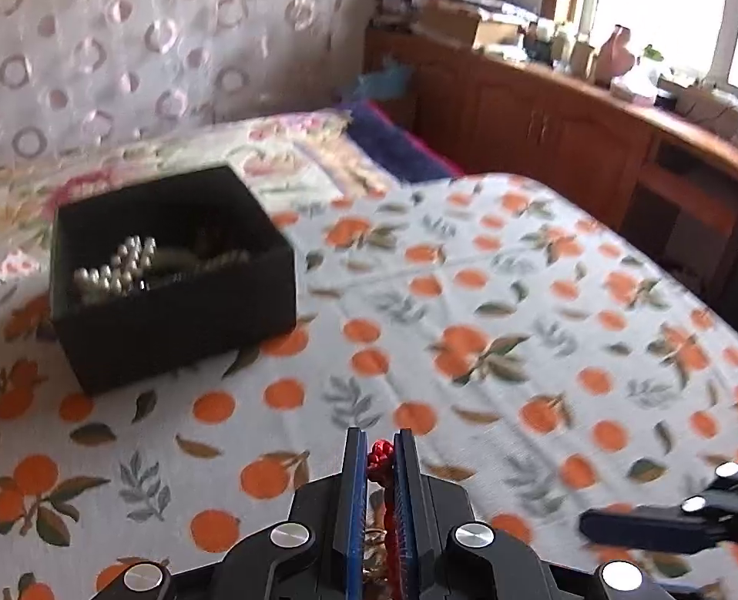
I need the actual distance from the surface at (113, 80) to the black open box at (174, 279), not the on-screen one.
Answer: around 194.0 centimetres
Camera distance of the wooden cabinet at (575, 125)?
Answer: around 130.2 centimetres
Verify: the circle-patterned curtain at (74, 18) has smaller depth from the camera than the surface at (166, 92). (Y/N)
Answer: Y
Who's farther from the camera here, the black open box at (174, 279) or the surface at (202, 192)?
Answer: the surface at (202, 192)
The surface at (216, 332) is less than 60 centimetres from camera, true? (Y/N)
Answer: Y
